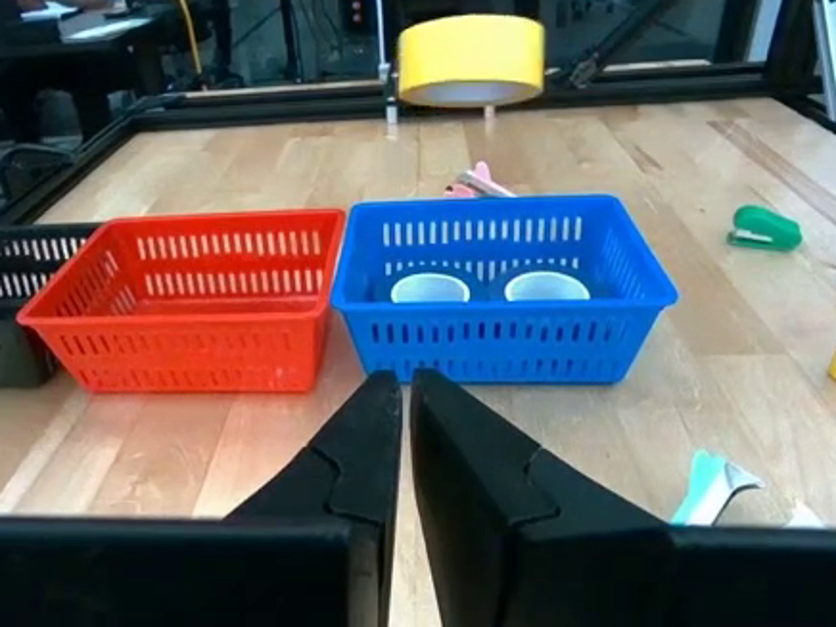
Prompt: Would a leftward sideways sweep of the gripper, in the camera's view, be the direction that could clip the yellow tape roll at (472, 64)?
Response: no

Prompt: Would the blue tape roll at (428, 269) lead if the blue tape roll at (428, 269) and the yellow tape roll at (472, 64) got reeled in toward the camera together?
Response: no

